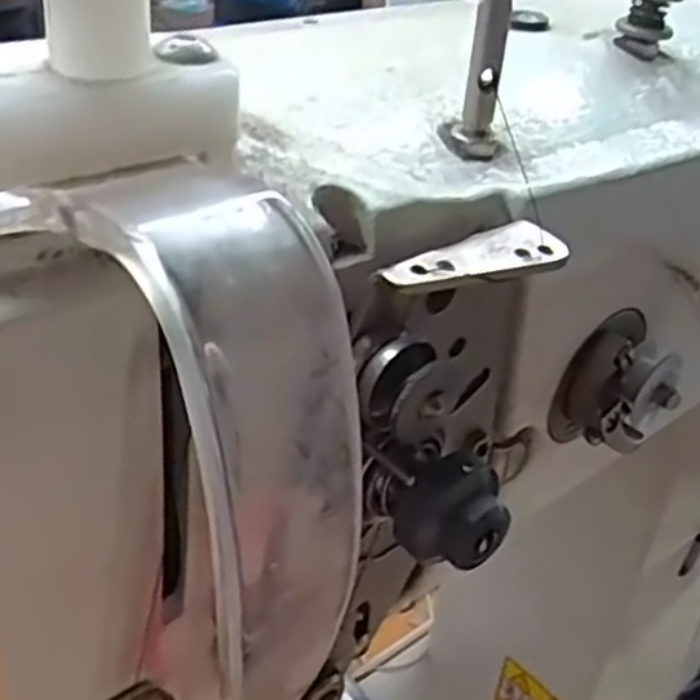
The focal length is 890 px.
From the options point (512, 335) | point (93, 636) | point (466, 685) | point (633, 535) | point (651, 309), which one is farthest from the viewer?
point (466, 685)

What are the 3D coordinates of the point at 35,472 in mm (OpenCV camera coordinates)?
(-46, 18, 135)

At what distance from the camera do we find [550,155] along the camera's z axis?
196 mm

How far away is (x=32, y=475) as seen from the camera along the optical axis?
0.443 ft

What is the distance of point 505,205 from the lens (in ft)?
0.60

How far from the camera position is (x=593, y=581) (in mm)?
444

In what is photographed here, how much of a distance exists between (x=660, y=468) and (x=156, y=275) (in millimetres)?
313

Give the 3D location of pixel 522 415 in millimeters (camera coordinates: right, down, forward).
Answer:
(43, 16, 219)

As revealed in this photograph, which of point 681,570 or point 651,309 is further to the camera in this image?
point 681,570

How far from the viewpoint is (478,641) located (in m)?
0.52

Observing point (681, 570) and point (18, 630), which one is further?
point (681, 570)

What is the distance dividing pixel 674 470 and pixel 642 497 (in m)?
0.03

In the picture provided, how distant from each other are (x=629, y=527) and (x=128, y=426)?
327 millimetres

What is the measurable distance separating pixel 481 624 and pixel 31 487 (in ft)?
1.39

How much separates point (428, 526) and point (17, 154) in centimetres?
9.6

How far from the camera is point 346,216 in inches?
6.43

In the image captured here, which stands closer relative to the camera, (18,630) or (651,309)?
(18,630)

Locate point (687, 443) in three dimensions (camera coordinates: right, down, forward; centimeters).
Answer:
(14.1, 3.9, 36.5)

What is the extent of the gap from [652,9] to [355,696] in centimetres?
42.6

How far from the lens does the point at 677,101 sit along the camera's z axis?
23.2 centimetres

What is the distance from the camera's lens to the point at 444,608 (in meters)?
0.54

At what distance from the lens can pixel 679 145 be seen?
21.3 centimetres

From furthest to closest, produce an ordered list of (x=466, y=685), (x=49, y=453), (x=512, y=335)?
(x=466, y=685) > (x=512, y=335) > (x=49, y=453)
